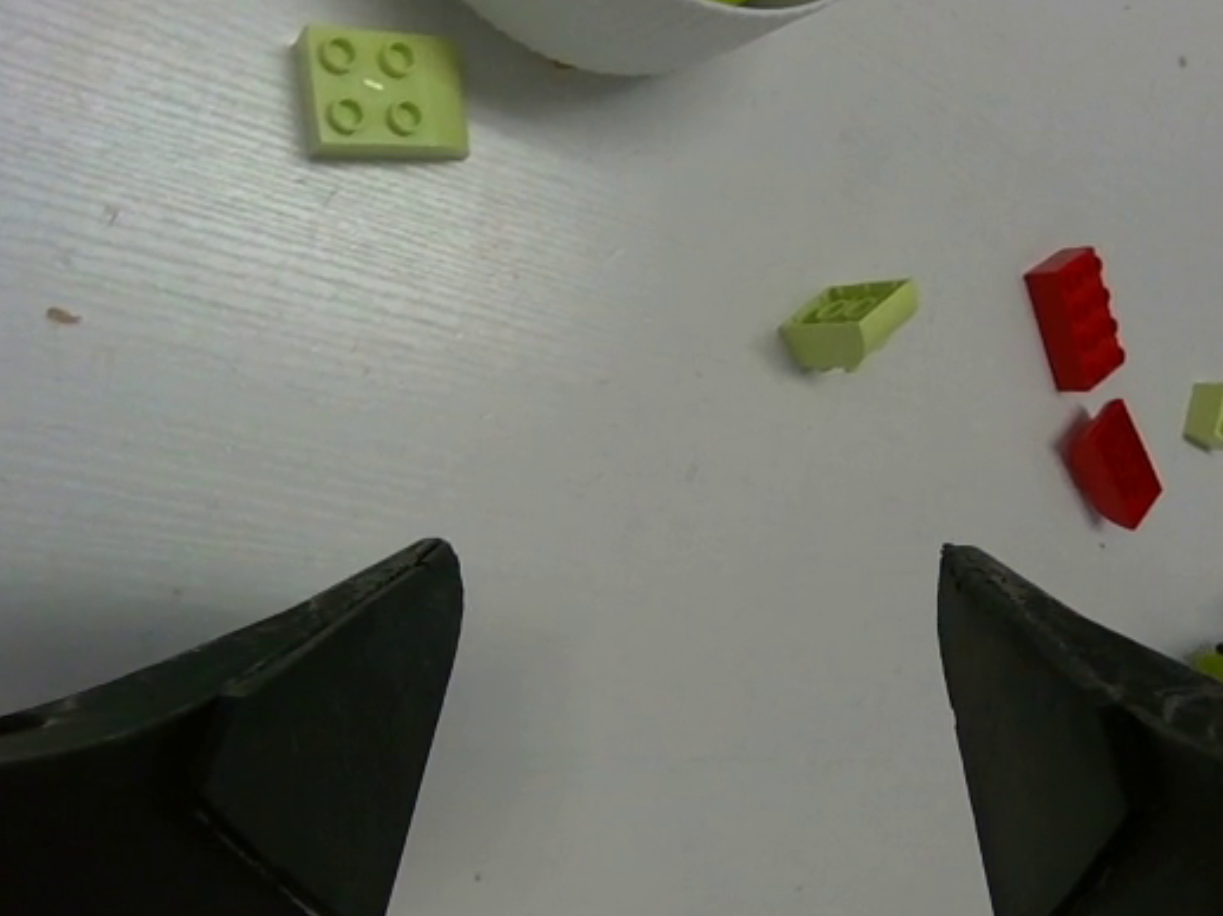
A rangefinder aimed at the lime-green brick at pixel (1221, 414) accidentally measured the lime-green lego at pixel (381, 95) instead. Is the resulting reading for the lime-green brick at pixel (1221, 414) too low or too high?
Too low
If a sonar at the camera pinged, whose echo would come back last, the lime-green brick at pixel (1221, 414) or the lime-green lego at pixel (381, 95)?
The lime-green brick
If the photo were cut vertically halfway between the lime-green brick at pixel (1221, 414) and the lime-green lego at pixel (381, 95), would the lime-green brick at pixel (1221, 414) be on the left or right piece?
Right
